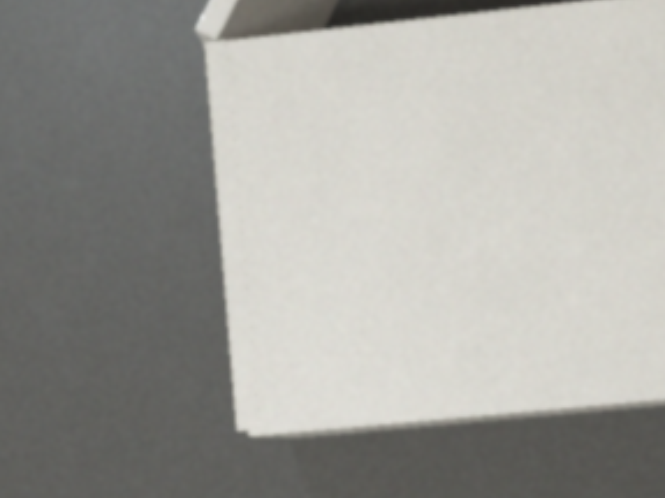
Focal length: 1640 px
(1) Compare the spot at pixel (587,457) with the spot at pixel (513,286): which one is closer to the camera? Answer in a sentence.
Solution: The spot at pixel (513,286) is closer to the camera.
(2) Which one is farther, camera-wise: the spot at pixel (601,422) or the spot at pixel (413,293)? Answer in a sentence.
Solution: The spot at pixel (601,422) is farther.
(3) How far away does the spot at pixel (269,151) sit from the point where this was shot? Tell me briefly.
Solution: 93.4 cm from the camera.
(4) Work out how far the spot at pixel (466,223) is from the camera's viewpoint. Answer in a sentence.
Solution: It's about 92.3 cm away.
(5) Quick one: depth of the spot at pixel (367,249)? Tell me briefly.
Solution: 92.4 cm or so.
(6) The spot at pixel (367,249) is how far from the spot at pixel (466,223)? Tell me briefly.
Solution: About 5.7 cm.
